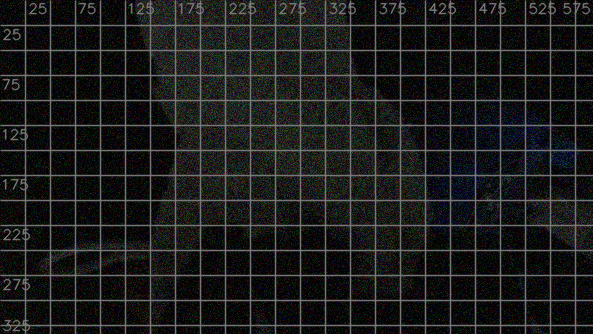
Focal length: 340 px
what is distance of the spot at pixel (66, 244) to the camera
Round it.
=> ~21cm
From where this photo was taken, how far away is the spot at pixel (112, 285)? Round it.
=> ~25cm
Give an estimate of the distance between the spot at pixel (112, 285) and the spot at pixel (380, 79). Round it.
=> ~30cm
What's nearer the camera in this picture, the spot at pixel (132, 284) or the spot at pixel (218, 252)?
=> the spot at pixel (218, 252)
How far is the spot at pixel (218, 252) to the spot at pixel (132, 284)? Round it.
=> ~18cm
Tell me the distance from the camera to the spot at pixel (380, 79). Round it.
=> ~35cm
